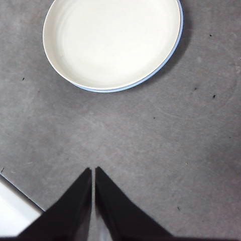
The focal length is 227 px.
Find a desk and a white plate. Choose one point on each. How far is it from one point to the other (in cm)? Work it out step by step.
Desk: pixel (179, 152), depth: about 29.0 cm
White plate: pixel (113, 41), depth: about 35.6 cm
Offset across the image: about 18.2 cm
Depth offset = 35.6 - 29.0 = 6.6 cm
Total distance = sqrt(offset across the image^2 + depth offset^2) = sqrt(18.2^2 + 6.6^2) = 19.4 cm
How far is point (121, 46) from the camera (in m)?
0.348
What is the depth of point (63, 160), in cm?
33.8
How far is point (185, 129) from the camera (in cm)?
29.4
